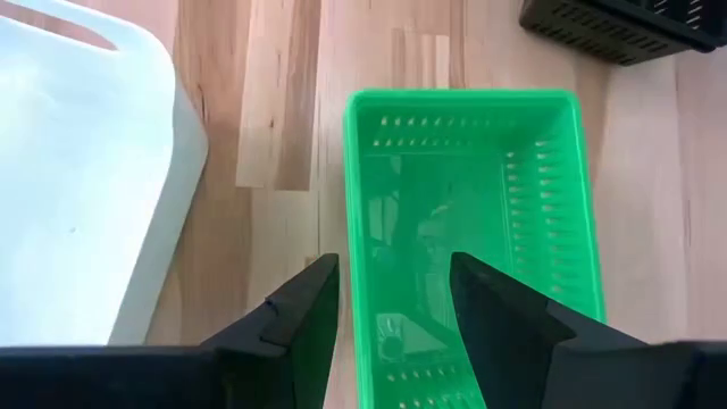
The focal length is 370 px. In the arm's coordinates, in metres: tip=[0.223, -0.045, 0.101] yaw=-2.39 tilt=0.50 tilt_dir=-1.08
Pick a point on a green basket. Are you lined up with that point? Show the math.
Green basket: pixel (477, 205)
Going straight down, the gripper lands at: (375, 267)
Offset right in the picture ≈ 0.077 m
Offset up in the picture ≈ 0.037 m
Picture right, in the arm's axes = (cos(yaw), sin(yaw)) = (cos(-2.39), sin(-2.39)) = (-0.731, -0.683)
Picture up, in the arm's axes = (-sin(yaw), cos(yaw)) = (0.683, -0.731)
Move = offset right × picture right + offset up × picture up = 0.077 × (-0.731, -0.683) + 0.037 × (0.683, -0.731) = (-0.031, -0.080) m
New position = tip + move = (0.223, -0.045) + (-0.031, -0.080) = (0.192, -0.125) m
Distance to move = √((-0.031)² + (-0.080)²) = 0.086 m
Lined up (within 0.02 m)? 0.086 ≥ 0.02, so no
